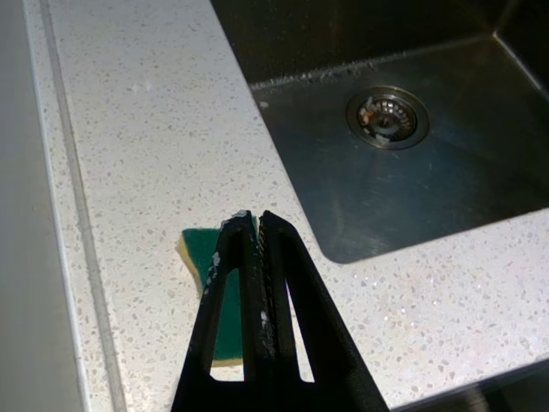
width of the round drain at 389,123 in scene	11.2 cm
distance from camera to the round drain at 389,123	67.5 cm
